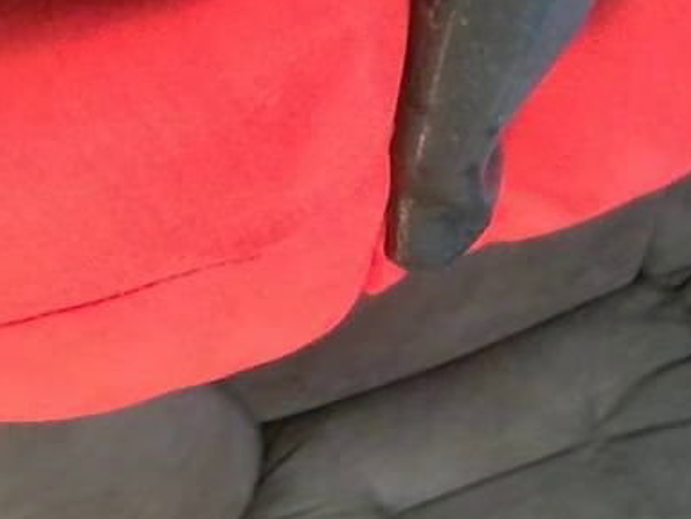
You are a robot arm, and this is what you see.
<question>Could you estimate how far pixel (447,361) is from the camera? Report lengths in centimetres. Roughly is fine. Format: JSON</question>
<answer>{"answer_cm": 79}</answer>
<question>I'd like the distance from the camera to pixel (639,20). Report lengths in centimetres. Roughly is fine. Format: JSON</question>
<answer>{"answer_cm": 8}</answer>
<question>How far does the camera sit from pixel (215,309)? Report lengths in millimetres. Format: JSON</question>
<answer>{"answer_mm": 79}</answer>
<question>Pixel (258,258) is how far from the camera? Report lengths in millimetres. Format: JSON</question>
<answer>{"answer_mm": 71}</answer>
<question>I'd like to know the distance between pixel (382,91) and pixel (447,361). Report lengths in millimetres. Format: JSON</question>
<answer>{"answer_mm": 748}</answer>
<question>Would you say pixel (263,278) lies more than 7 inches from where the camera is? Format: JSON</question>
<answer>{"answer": false}</answer>
